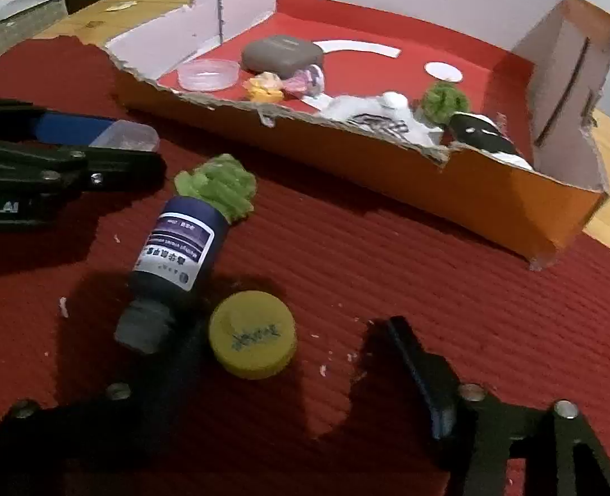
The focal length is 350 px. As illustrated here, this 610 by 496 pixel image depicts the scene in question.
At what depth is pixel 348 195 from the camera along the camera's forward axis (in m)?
0.153

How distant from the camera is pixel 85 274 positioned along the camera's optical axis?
0.124m

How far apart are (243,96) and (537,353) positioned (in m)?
0.201

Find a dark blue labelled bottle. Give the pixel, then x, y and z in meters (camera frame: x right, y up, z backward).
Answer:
[177, 252], at (-0.042, -0.002, -0.110)

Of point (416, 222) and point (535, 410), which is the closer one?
point (535, 410)

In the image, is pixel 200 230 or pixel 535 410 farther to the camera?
pixel 200 230

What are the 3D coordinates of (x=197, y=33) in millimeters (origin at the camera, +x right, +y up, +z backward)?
(-81, 162, -220)

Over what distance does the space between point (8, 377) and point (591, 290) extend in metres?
0.267

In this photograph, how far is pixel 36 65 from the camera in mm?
254

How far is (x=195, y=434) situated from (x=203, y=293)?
0.051 meters

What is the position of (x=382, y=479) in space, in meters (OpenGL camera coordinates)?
(0.025, -0.073, -0.090)

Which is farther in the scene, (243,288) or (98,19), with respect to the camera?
(98,19)

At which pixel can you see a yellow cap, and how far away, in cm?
(251, 334), 10.5 cm

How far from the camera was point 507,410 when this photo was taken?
0.070 meters

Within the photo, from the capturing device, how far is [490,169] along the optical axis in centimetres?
10.1

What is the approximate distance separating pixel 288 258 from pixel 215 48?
0.663 ft

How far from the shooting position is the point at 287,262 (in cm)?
13.3

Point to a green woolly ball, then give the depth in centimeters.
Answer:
(216, 187), 12.6 centimeters

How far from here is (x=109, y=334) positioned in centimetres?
11.2

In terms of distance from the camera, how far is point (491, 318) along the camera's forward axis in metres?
0.123
